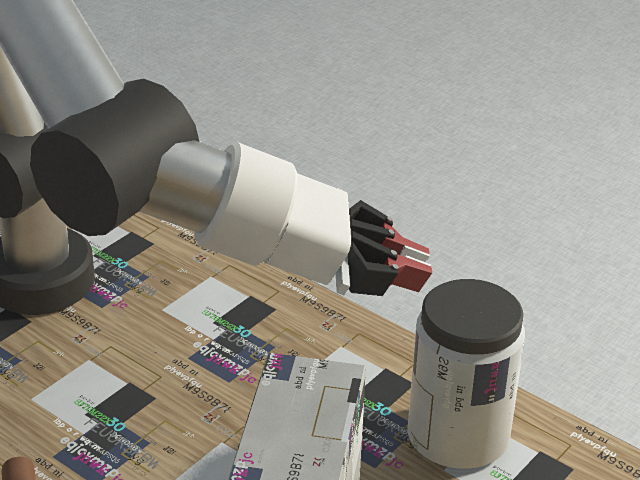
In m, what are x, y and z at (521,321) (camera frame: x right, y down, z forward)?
(0.151, 0.061, 0.999)

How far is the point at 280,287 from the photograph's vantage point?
124.2 centimetres

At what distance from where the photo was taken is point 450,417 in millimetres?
1022

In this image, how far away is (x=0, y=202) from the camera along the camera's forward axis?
3.734 ft

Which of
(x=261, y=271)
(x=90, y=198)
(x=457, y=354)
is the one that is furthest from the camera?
(x=261, y=271)

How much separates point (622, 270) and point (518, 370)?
1.46m

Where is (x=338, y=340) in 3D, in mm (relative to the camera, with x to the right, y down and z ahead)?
(16, 89, 1182)

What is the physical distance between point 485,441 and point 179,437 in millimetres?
246

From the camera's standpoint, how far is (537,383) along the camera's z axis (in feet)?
7.12

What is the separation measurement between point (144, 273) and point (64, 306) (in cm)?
8.8

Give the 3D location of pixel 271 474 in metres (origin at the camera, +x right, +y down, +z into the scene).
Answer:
(-0.029, 0.138, 0.785)

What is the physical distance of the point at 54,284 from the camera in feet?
3.89

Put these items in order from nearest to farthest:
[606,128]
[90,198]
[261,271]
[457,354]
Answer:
1. [90,198]
2. [457,354]
3. [261,271]
4. [606,128]

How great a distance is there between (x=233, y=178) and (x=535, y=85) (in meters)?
2.19

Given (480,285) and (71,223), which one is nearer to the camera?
(71,223)

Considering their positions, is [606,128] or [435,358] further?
[606,128]

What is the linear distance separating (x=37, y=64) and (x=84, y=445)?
34.0 centimetres

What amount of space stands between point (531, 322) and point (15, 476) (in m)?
1.42

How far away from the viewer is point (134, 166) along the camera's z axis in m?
0.84

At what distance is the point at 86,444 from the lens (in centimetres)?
107.2

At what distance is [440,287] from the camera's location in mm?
1028

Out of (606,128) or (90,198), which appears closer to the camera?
(90,198)

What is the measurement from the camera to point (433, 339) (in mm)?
997
